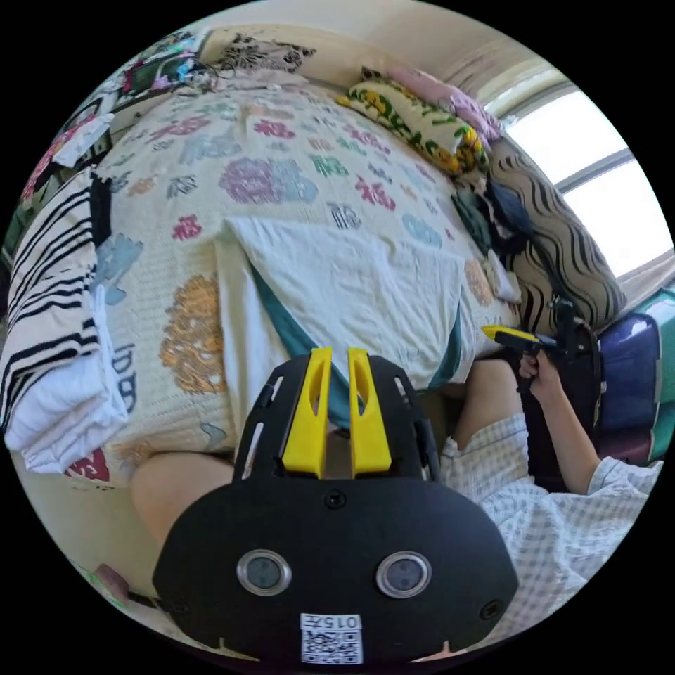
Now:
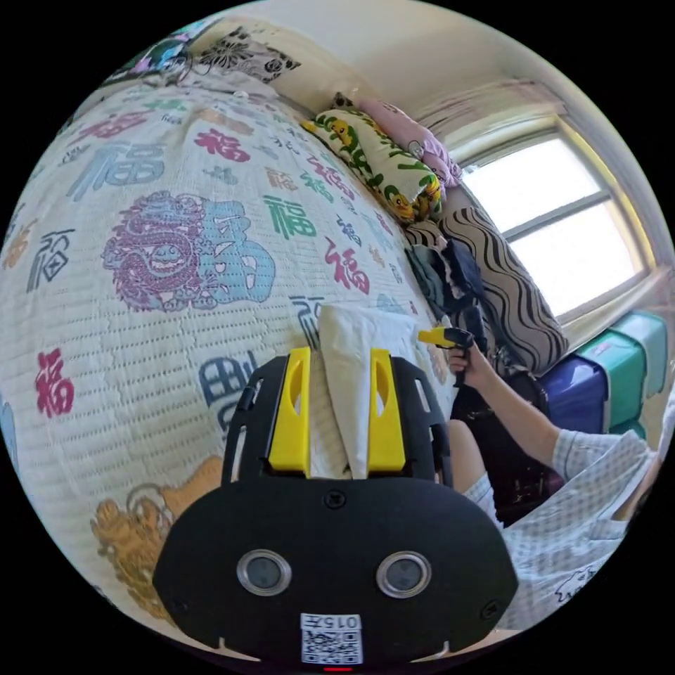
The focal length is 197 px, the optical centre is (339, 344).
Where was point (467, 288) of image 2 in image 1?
[512, 226]
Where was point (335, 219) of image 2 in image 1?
[366, 165]
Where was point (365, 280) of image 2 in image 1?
[391, 203]
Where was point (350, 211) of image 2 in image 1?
[383, 161]
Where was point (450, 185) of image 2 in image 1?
[492, 137]
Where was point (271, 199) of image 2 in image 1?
[314, 156]
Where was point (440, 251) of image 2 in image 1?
[482, 193]
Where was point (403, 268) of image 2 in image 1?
[444, 207]
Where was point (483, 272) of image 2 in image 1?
[532, 216]
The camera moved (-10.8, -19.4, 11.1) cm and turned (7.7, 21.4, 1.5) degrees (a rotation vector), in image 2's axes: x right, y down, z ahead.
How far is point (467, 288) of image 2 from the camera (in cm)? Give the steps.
Match in image 1: (512, 226)
Lens distortion: too large to triangulate
Depth ≈ 77.2 cm
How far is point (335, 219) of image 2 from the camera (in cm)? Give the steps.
Match in image 1: (366, 165)
Lens distortion: too large to triangulate
Depth ≈ 43.7 cm
